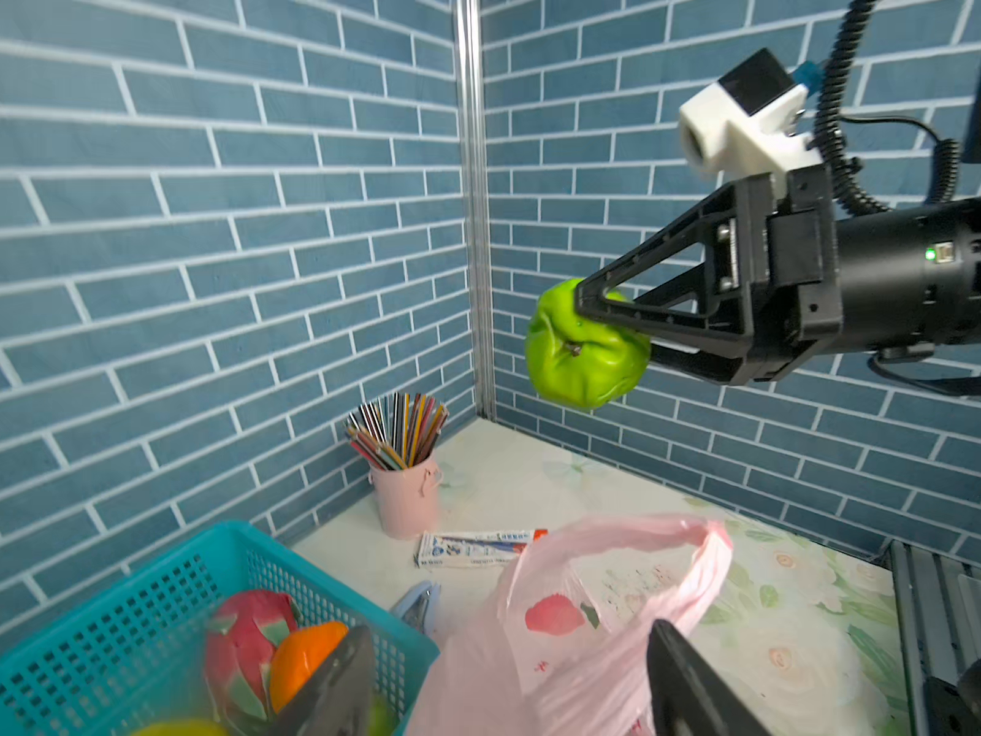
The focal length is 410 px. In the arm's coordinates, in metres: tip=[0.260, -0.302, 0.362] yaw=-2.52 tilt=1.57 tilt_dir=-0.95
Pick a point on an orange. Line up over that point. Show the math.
Orange: pixel (301, 657)
Spot straight below the gripper: below the picture
Error right in the picture ~ -0.176 m
Error up in the picture ~ 0.174 m
Picture right, in the arm's axes = (cos(yaw), sin(yaw)) = (cos(-2.52), sin(-2.52)) = (-0.813, -0.582)
Picture up, in the arm's axes = (-sin(yaw), cos(yaw)) = (0.582, -0.813)
Move = error right * picture right + error up * picture up = -0.176 * (-0.813, -0.582) + 0.174 * (0.582, -0.813) = (0.244, -0.039) m
New position = tip + move = (0.260, -0.302) + (0.244, -0.039) = (0.504, -0.341) m
Length of the move = sqrt(0.244**2 + (-0.039)**2) = 0.247 m
Already lined up (within 0.02 m)? 0.247 >= 0.02, so no
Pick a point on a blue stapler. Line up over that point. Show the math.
Blue stapler: pixel (419, 609)
Spot straight below the gripper: below the picture
Error right in the picture ~ -0.096 m
Error up in the picture ~ 0.277 m
Picture right, in the arm's axes = (cos(yaw), sin(yaw)) = (cos(-2.52), sin(-2.52)) = (-0.813, -0.582)
Picture up, in the arm's axes = (-sin(yaw), cos(yaw)) = (0.582, -0.813)
Move = error right * picture right + error up * picture up = -0.096 * (-0.813, -0.582) + 0.277 * (0.582, -0.813) = (0.239, -0.169) m
New position = tip + move = (0.260, -0.302) + (0.239, -0.169) = (0.499, -0.471) m
Length of the move = sqrt(0.239**2 + (-0.169)**2) = 0.293 m
Already lined up (within 0.02 m)? 0.293 >= 0.02, so no
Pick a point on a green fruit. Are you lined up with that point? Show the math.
Green fruit: pixel (577, 356)
Spot straight below the gripper: below the picture
Error right in the picture ~ 0.039 m
Error up in the picture ~ 0.140 m
Picture right, in the arm's axes = (cos(yaw), sin(yaw)) = (cos(-2.52), sin(-2.52)) = (-0.813, -0.582)
Picture up, in the arm's axes = (-sin(yaw), cos(yaw)) = (0.582, -0.813)
Move = error right * picture right + error up * picture up = 0.039 * (-0.813, -0.582) + 0.140 * (0.582, -0.813) = (0.050, -0.137) m
New position = tip + move = (0.260, -0.302) + (0.050, -0.137) = (0.310, -0.439) m
Length of the move = sqrt(0.050**2 + (-0.137)**2) = 0.146 m
Lined up (within 0.02 m)? 0.146 >= 0.02, so no
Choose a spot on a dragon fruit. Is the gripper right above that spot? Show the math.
Dragon fruit: pixel (246, 636)
Spot straight below the gripper: below the picture
Error right in the picture ~ -0.241 m
Error up in the picture ~ 0.198 m
Picture right, in the arm's axes = (cos(yaw), sin(yaw)) = (cos(-2.52), sin(-2.52)) = (-0.813, -0.582)
Picture up, in the arm's axes = (-sin(yaw), cos(yaw)) = (0.582, -0.813)
Move = error right * picture right + error up * picture up = -0.241 * (-0.813, -0.582) + 0.198 * (0.582, -0.813) = (0.311, -0.021) m
New position = tip + move = (0.260, -0.302) + (0.311, -0.021) = (0.571, -0.323) m
Length of the move = sqrt(0.311**2 + (-0.021)**2) = 0.312 m
Lined up (within 0.02 m)? 0.312 >= 0.02, so no
